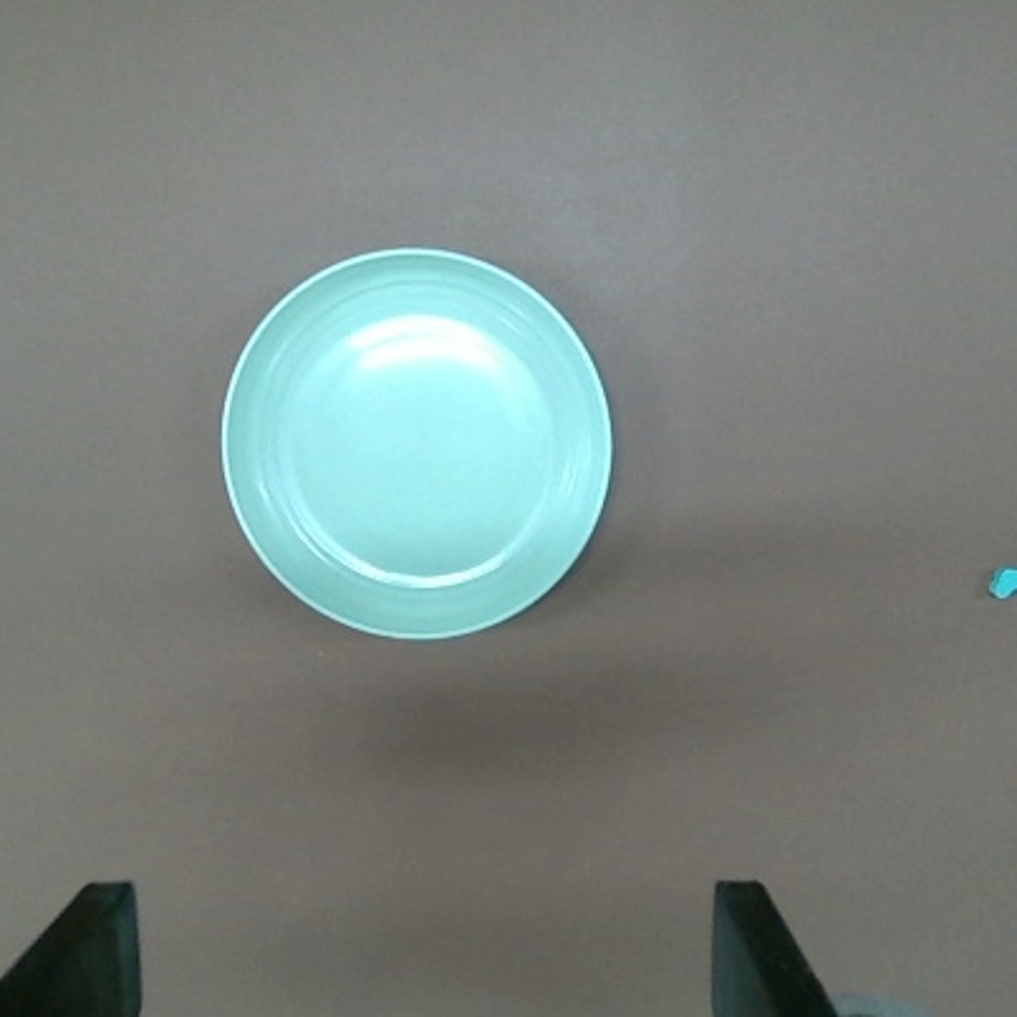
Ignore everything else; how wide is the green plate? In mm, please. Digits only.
197
